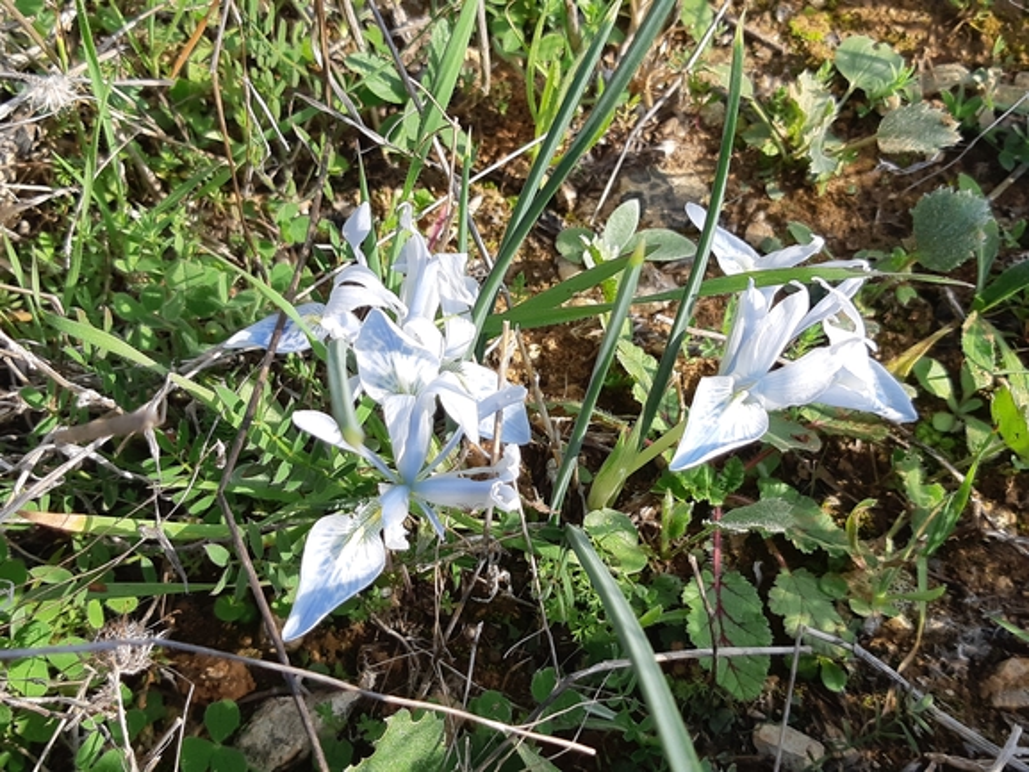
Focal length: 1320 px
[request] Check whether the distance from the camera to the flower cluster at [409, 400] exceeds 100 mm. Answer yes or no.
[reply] Yes.
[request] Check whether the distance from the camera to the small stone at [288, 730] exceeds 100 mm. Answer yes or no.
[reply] Yes.
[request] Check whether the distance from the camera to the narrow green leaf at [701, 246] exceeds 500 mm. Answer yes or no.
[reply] No.
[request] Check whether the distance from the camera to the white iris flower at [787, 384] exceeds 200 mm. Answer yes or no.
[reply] Yes.
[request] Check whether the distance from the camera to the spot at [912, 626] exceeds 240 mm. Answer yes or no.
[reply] Yes.
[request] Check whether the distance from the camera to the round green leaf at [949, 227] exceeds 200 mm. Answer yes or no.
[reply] Yes.
